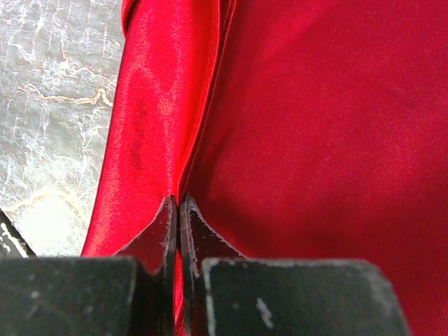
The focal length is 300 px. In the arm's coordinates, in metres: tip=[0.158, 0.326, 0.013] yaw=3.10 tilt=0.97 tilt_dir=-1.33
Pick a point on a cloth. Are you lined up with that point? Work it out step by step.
Cloth: at (297, 111)
Spot straight below the gripper: (183, 202)
Offset right in the image ≈ 0.055 m
Offset up in the image ≈ 0.041 m
Image right, in the arm's axes = (cos(yaw), sin(yaw)) = (cos(3.10), sin(3.10)) = (-0.999, 0.042)
Image up, in the arm's axes = (-sin(yaw), cos(yaw)) = (-0.042, -0.999)
Move = offset right × image right + offset up × image up = 0.055 × (-0.999, 0.042) + 0.041 × (-0.042, -0.999) = (-0.057, -0.039) m
Target = tip + move = (0.158, 0.326) + (-0.057, -0.039) = (0.101, 0.287) m
Length of the move = √((-0.057)² + (-0.039)²) = 0.069 m
Lined up (within 0.02 m)? 0.069 ≥ 0.02, so no
